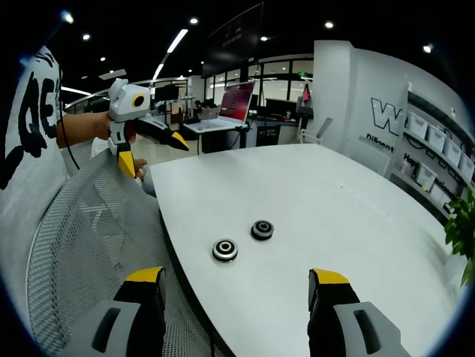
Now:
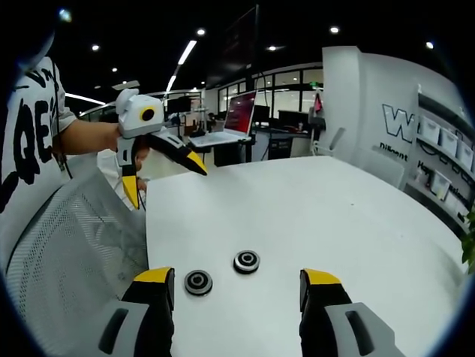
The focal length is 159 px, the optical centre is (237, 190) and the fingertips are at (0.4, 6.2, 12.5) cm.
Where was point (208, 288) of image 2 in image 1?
[234, 255]
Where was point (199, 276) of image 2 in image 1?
[226, 244]
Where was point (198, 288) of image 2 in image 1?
[225, 254]
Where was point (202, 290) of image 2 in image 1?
[228, 255]
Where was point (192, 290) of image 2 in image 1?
[219, 255]
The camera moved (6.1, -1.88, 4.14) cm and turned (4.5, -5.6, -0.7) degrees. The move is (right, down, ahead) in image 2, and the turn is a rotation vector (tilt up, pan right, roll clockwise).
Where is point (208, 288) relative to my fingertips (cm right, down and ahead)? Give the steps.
In image 1: (234, 255)
Lens distortion: too large to triangulate
Depth by eye ≈ 19.6 cm
Right of the camera ≈ -4.2 cm
Down from the camera ≈ 14.1 cm
From the fingertips = (right, down, depth) - fingertips = (-4.2, 14.1, 19.6) - (0.4, 6.2, 12.5) = (-4.6, 7.9, 7.1) cm
Between the fingers? no
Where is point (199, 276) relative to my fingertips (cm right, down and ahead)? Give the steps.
In image 1: (226, 244)
Lens distortion: too large to triangulate
Depth by eye ≈ 21.1 cm
Right of the camera ≈ -5.7 cm
Down from the camera ≈ 13.0 cm
From the fingertips = (right, down, depth) - fingertips = (-5.7, 13.0, 21.1) - (0.4, 6.2, 12.5) = (-6.1, 6.8, 8.6) cm
Between the fingers? no
